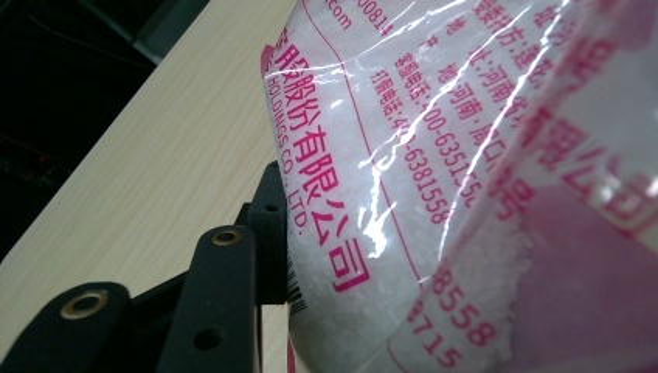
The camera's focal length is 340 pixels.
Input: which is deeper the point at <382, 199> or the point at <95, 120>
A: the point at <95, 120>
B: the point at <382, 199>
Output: A: the point at <95, 120>
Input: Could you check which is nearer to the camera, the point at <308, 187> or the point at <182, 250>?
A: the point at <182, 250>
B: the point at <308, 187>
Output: B: the point at <308, 187>
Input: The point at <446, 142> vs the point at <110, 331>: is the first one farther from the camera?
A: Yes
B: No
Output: A: Yes
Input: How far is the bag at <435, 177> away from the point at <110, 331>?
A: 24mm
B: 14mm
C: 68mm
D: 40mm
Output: C: 68mm
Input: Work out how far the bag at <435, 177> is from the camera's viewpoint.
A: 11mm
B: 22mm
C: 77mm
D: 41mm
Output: C: 77mm
